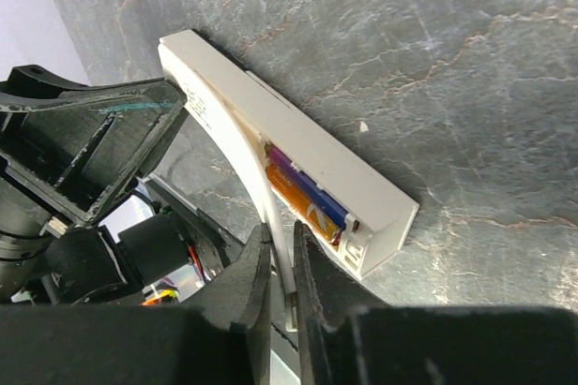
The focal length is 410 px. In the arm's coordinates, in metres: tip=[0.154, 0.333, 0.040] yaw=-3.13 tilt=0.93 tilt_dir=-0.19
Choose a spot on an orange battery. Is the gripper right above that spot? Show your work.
Orange battery: pixel (314, 217)
Where the gripper would land: (354, 193)
Gap right in the picture ≈ 0.005 m (measured parallel to the ground, though from here the point appears left of the landing spot)
Gap up in the picture ≈ 0.005 m (measured parallel to the ground, though from here the point appears below the landing spot)
Picture right, in the arm's axes = (cos(yaw), sin(yaw)) = (cos(-3.13), sin(-3.13)) = (-1.000, -0.012)
Picture up, in the arm's axes = (-sin(yaw), cos(yaw)) = (0.012, -1.000)
Move = gap right × picture right + gap up × picture up = 0.005 × (-1.000, -0.012) + 0.005 × (0.012, -1.000) = (-0.005, -0.005) m
New position = tip + move = (0.154, 0.333) + (-0.005, -0.005) = (0.149, 0.328) m
Length of the move = √((-0.005)² + (-0.005)²) = 0.007 m
Lined up (within 0.02 m)? 0.007 < 0.02, so yes
